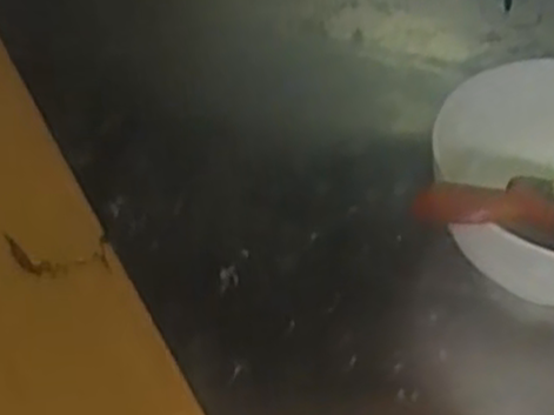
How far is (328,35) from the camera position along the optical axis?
2.294 ft

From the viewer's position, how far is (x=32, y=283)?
507mm

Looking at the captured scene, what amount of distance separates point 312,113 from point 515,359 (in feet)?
0.77

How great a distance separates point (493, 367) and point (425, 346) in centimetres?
3.8

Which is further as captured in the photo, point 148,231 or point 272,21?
point 272,21

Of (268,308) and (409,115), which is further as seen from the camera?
(409,115)

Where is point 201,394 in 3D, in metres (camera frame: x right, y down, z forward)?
(-0.038, 0.095, 0.458)

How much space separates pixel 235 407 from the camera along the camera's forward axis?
0.45 m

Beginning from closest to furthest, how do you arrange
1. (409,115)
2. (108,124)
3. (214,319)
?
1. (214,319)
2. (409,115)
3. (108,124)

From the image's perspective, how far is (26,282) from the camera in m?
0.51

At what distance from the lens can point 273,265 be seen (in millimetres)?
513

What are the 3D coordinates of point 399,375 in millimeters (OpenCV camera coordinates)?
(63, 86, 463)

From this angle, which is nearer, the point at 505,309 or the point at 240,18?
the point at 505,309

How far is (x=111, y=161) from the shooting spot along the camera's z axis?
0.58m

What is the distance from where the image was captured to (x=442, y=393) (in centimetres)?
46.2

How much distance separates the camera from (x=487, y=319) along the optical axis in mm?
491

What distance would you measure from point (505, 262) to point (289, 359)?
12.1 cm

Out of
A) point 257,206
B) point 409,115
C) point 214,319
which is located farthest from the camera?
point 409,115

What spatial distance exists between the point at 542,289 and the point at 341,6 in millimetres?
342

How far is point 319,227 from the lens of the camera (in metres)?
0.53

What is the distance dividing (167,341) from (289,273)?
0.257 feet

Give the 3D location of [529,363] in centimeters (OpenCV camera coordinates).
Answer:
(13.7, 8.5, 48.7)
